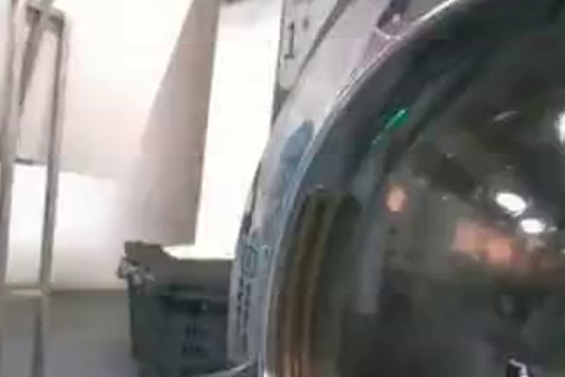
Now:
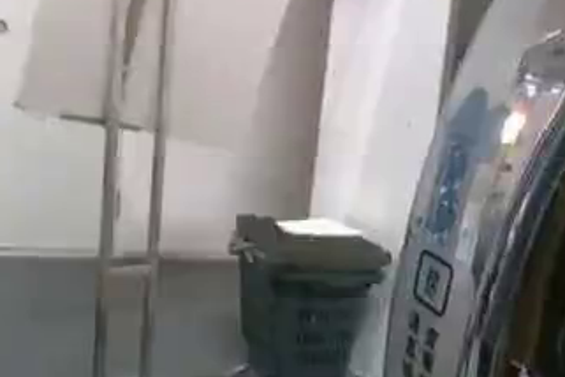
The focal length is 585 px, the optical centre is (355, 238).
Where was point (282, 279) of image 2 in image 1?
[170, 298]
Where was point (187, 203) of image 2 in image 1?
[77, 233]
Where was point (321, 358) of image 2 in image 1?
[208, 369]
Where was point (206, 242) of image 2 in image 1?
[95, 269]
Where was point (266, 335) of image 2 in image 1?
[156, 350]
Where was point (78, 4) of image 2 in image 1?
out of view
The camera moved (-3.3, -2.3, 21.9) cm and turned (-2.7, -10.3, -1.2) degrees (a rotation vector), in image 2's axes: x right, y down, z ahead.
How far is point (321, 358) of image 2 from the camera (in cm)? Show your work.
Match in image 1: (208, 369)
Lens distortion: small
Corrected for the turn = (208, 369) rotated by (2.7, 10.3, 1.2) degrees = (315, 335)
Shift in y = 335 - 358 = -23 px
Pixels from centre = 335 - 238 = 97 px
Depth = (focal length * move down - pixels from centre * move ahead) / shift = (585 * (-2.3) - 97 * 21.9) / (-23) = (-1345.5 - 2124.3) / (-23) = -3469.8 / (-23) = 150.9 cm
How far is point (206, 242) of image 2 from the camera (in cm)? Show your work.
Match in image 1: (95, 269)
Lens distortion: small
Corrected for the turn = (95, 269) rotated by (2.7, 10.3, 1.2) degrees = (213, 236)
Shift in x = 213 - 206 = 7 px, too small to triangulate
Depth by eye ~ 304.0 cm
